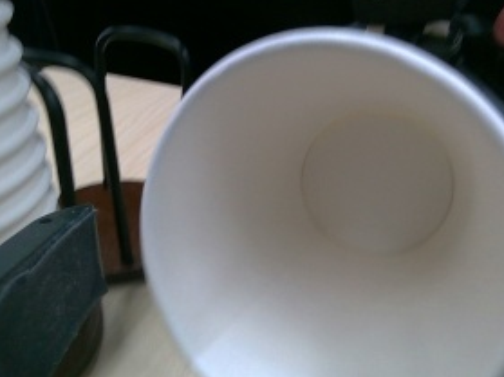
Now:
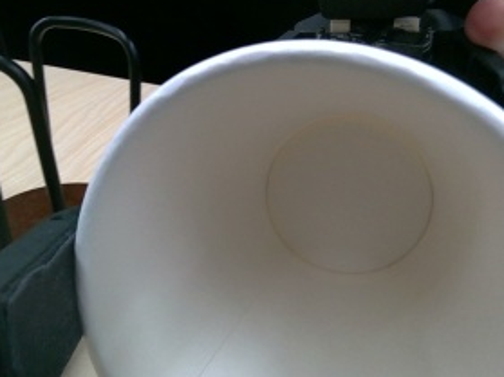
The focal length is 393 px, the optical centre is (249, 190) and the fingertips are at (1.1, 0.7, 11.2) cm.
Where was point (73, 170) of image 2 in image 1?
[129, 166]
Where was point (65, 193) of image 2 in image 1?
[124, 190]
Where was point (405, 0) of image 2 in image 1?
[435, 4]
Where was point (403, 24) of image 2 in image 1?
[434, 27]
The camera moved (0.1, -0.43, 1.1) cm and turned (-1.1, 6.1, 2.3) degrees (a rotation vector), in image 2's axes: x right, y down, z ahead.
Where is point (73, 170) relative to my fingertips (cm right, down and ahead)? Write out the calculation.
In image 1: (129, 166)
Lens distortion: small
Corrected for the turn = (129, 166) rotated by (1.1, -6.1, -2.3) degrees = (80, 163)
Disparity in x = 80 − 73 = 7 px, too small to triangulate
Depth ≈ 32.6 cm
Right of the camera = (x − centre x) × depth / focal length = (73 − 249) × 32.6 / 393 = -14.6 cm
Down from the camera = (y − centre y) × depth / focal length = (170 − 190) × 32.6 / 393 = -1.7 cm
From the fingertips = (right, down, depth) − fingertips = (-14.6, -1.7, 32.6) − (1.1, 0.7, 11.2) = (-15.7, -2.4, 21.4) cm
Would closing now pinch that exact spot? no
